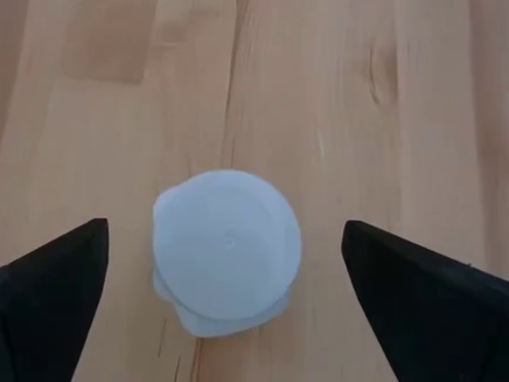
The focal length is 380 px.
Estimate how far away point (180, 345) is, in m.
0.165
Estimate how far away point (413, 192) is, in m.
0.189
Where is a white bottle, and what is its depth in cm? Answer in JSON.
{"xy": [227, 231], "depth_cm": 9.7}
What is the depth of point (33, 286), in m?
0.066
